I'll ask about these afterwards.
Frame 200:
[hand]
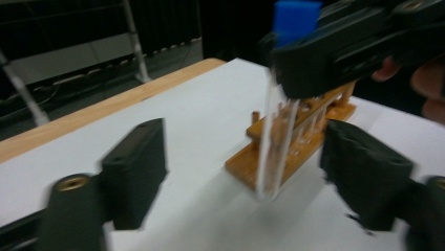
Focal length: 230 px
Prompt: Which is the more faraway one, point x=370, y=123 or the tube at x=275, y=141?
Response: point x=370, y=123

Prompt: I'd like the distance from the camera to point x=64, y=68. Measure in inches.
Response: 58.2

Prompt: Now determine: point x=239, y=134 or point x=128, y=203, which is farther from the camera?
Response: point x=239, y=134

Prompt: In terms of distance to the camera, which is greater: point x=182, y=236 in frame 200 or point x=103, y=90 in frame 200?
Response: point x=103, y=90 in frame 200

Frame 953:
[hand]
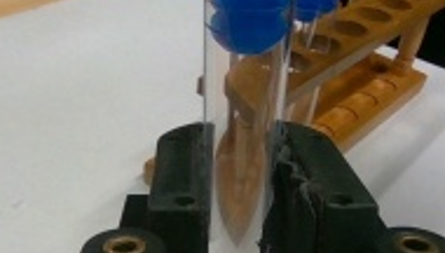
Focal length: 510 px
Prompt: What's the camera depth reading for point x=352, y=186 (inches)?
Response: 3.2

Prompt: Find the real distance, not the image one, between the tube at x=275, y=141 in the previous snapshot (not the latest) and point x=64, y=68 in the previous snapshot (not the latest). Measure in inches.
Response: 69.7

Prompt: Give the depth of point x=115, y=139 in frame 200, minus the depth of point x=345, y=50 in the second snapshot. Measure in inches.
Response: 3.1

